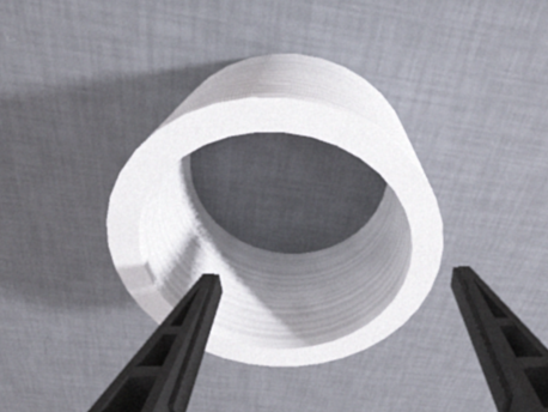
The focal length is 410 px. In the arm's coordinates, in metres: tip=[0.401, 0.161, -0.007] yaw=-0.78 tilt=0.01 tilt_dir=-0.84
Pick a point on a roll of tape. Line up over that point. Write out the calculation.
Roll of tape: at (262, 283)
Spot straight below the gripper: (332, 177)
Error right in the image ≈ -0.028 m
Error up in the image ≈ -0.034 m
Image right, in the arm's axes = (cos(yaw), sin(yaw)) = (cos(-0.78), sin(-0.78)) = (0.711, -0.703)
Image up, in the arm's axes = (-sin(yaw), cos(yaw)) = (0.703, 0.711)
Move = error right · image right + error up · image up = -0.028 · (0.711, -0.703) + (-0.034) · (0.703, 0.711) = (-0.044, -0.004) m
Target = tip + move = (0.401, 0.161) + (-0.044, -0.004) = (0.357, 0.157) m
Distance to move = √((-0.044)² + (-0.004)²) = 0.044 m
Lined up before moving (within 0.02 m)? 0.044 ≥ 0.02, so no
